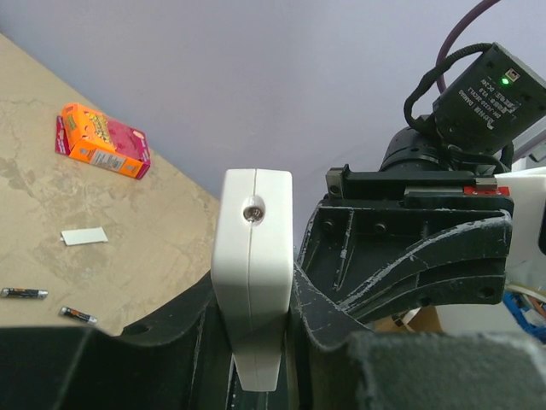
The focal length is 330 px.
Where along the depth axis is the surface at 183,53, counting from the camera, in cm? 68.4
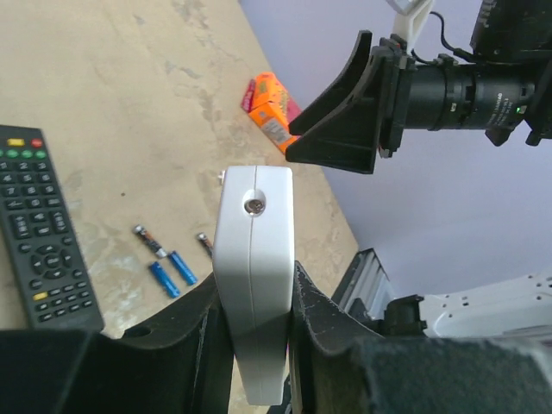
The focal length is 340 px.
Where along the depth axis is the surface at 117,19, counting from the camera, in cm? 42.3
